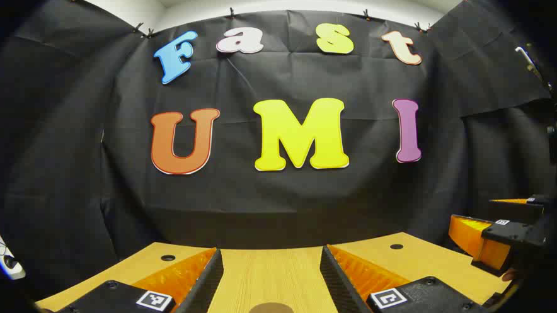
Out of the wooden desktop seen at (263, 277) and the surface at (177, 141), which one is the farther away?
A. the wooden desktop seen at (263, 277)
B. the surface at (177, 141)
B
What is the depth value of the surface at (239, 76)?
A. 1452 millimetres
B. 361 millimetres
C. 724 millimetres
C
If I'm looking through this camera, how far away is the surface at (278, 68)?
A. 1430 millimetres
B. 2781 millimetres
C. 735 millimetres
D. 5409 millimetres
C
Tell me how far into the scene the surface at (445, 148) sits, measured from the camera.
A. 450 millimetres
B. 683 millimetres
B
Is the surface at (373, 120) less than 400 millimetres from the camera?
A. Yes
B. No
B
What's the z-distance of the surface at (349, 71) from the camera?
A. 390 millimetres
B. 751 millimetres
B
